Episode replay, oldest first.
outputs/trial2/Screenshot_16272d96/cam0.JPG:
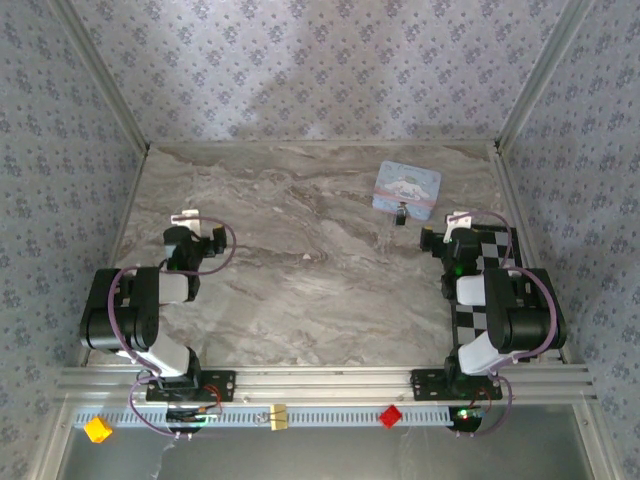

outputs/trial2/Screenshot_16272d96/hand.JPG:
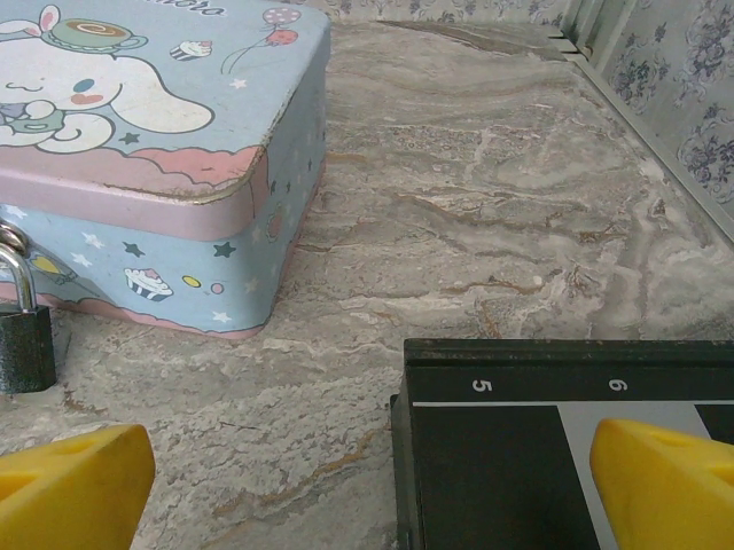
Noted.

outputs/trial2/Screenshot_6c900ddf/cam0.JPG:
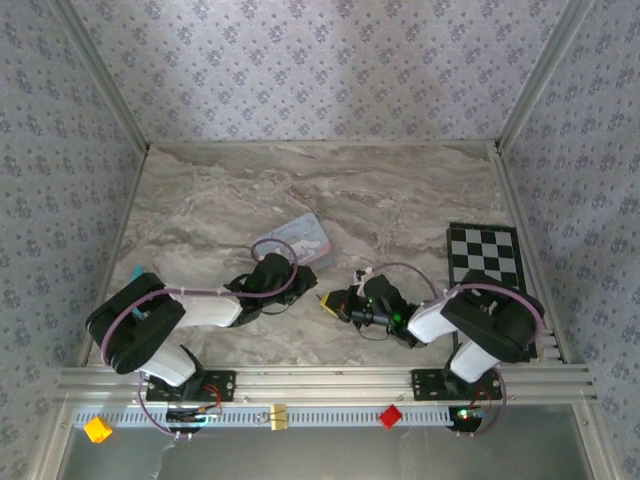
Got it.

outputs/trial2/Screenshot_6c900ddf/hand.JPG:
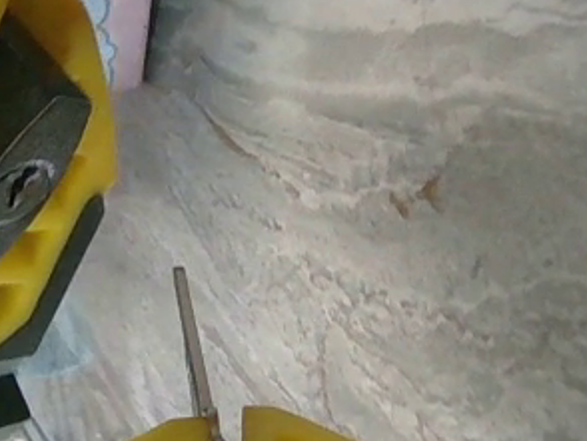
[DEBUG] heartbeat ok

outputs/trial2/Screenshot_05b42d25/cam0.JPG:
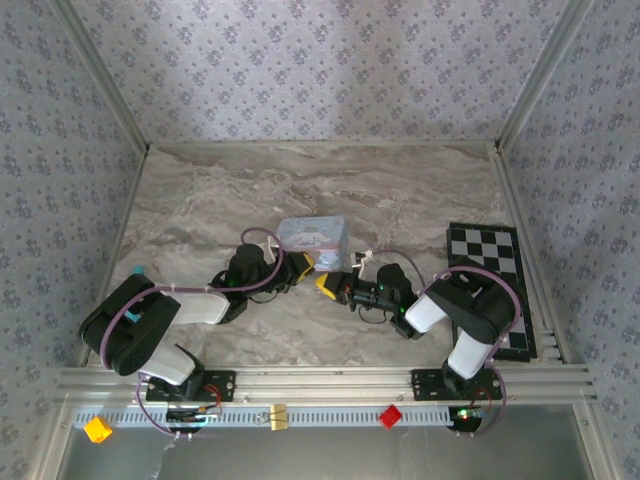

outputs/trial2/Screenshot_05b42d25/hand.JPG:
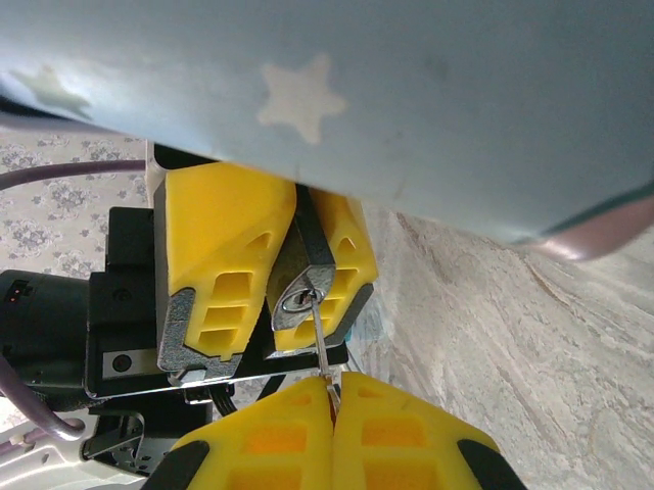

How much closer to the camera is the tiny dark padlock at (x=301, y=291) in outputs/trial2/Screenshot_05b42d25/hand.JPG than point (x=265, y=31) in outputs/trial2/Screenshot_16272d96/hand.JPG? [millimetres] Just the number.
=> 75
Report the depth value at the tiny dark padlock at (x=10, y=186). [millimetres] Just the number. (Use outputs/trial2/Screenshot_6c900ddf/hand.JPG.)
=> 98
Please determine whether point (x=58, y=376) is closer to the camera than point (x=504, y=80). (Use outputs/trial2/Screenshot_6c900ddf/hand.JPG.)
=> no
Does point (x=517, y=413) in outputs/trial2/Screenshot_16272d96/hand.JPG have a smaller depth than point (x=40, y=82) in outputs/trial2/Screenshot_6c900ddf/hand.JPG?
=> no
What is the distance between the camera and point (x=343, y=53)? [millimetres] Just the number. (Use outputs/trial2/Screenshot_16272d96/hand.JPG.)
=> 329
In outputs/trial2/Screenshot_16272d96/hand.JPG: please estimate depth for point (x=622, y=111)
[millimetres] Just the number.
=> 304
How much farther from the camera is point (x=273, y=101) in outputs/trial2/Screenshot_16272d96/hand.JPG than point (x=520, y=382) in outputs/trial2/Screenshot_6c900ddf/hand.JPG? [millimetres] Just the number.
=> 43
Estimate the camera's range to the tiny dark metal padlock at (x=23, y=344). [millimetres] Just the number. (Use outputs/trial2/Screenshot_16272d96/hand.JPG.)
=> 145
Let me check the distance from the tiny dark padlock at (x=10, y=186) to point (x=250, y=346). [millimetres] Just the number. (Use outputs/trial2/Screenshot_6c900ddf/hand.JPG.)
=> 88
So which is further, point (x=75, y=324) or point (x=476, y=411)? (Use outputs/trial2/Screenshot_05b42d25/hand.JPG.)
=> point (x=476, y=411)
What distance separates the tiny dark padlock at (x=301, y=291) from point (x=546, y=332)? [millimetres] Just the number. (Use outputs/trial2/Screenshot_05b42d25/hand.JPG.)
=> 110
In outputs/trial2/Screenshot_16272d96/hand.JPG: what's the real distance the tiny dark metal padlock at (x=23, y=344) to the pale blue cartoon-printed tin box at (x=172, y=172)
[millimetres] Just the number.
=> 82
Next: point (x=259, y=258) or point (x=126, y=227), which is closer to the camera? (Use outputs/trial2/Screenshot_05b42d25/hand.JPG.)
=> point (x=259, y=258)
